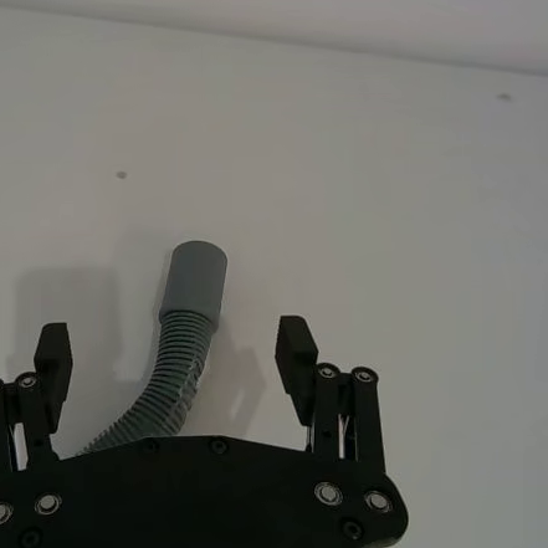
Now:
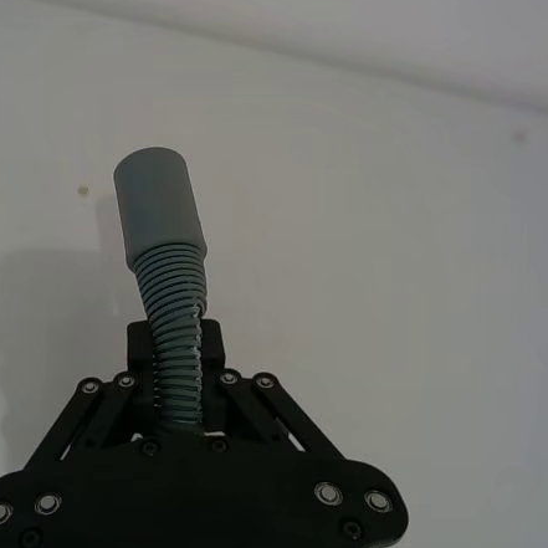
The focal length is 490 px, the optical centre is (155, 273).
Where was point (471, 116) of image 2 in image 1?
[449, 130]
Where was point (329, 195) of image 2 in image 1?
[329, 198]
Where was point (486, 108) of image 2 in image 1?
[462, 124]
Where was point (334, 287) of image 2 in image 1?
[335, 271]
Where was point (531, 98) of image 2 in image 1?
[501, 115]
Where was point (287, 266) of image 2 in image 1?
[296, 255]
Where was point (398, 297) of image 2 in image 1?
[387, 277]
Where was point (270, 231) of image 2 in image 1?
[281, 228]
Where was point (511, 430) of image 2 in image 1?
[481, 378]
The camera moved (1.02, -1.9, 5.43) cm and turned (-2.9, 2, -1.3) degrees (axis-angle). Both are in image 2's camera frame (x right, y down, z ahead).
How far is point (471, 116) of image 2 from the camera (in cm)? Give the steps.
Same point in image 1: (449, 130)
Lens distortion: small
Without the rotation = (449, 130) rotated by (2.9, -2, 1.3) degrees = (434, 112)
Parallax in x = 434 − 471 = -37 px
Pixels from centre = 434 − 155 = 279 px
Depth = (focal length × move right − pixels from centre × move ahead) / parallax = (490 × 1.02 − 279 × 5.43) / (-37) = (499.8 − 1514.97) / (-37) = -1015.17 / (-37) = 27.4 cm
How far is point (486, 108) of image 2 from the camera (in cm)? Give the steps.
Same point in image 1: (462, 124)
Lens distortion: small
Without the rotation = (462, 124) rotated by (2.9, -2, 1.3) degrees = (447, 107)
Parallax in x = 447 − 486 = -39 px
Pixels from centre = 447 − 155 = 292 px
Depth = (focal length × move right − pixels from centre × move ahead) / parallax = (490 × 1.02 − 292 × 5.43) / (-39) = (499.8 − 1585.56) / (-39) = -1085.76 / (-39) = 27.8 cm
